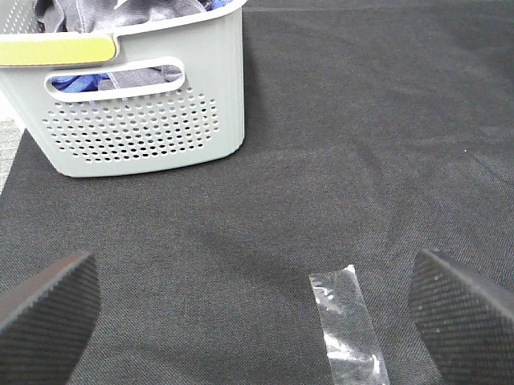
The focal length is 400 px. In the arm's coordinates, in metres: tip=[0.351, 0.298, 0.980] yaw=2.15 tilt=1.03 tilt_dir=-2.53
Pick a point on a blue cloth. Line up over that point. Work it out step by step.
Blue cloth: pixel (79, 83)
Where the gripper would land: below the image
Gap right in the image ≈ -0.185 m
Gap up in the image ≈ 0.283 m
Image right, in the arm's axes = (cos(yaw), sin(yaw)) = (cos(2.15), sin(2.15)) = (-0.547, 0.837)
Image up, in the arm's axes = (-sin(yaw), cos(yaw)) = (-0.837, -0.547)
Move = gap right × image right + gap up × image up = -0.185 × (-0.547, 0.837) + 0.283 × (-0.837, -0.547) = (-0.136, -0.310) m
Goal = tip + move = (0.351, 0.298) + (-0.136, -0.310) = (0.215, -0.012) m
Length of the move = √((-0.136)² + (-0.310)²) = 0.339 m
Lined up before moving (within 0.02 m)? 0.339 ≥ 0.02, so no
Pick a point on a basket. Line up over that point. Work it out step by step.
Basket: pixel (145, 119)
Where the gripper would land: below the image
Gap right in the image ≈ -0.113 m
Gap up in the image ≈ 0.241 m
Image right, in the arm's axes = (cos(yaw), sin(yaw)) = (cos(2.15), sin(2.15)) = (-0.547, 0.837)
Image up, in the arm's axes = (-sin(yaw), cos(yaw)) = (-0.837, -0.547)
Move = gap right × image right + gap up × image up = -0.113 × (-0.547, 0.837) + 0.241 × (-0.837, -0.547) = (-0.140, -0.226) m
Goal = tip + move = (0.351, 0.298) + (-0.140, -0.226) = (0.211, 0.072) m
Length of the move = √((-0.140)² + (-0.226)²) = 0.266 m
Lined up before moving (within 0.02 m)? 0.266 ≥ 0.02, so no
